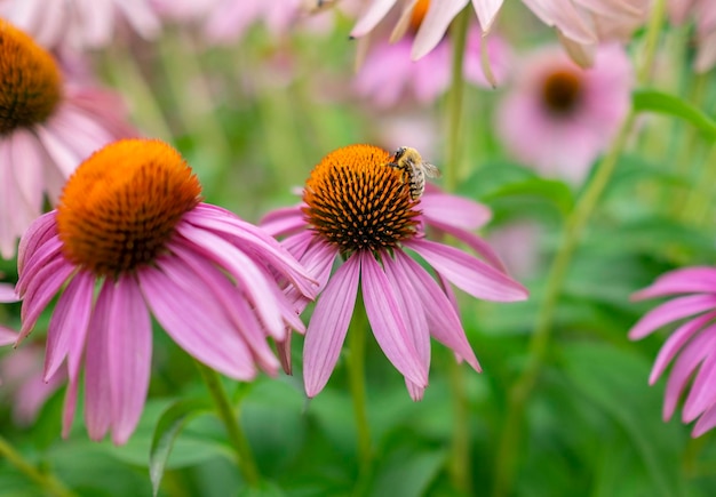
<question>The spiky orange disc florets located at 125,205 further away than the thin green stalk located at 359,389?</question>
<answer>no</answer>
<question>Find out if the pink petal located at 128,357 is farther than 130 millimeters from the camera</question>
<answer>yes</answer>
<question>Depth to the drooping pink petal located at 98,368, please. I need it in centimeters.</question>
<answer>roughly 25.0 centimeters</answer>
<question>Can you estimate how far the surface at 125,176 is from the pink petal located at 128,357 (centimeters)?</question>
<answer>roughly 4.8 centimeters</answer>
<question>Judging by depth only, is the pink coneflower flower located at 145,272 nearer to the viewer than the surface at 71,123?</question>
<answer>yes</answer>
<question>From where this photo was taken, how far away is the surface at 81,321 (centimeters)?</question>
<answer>roughly 25.5 centimeters</answer>
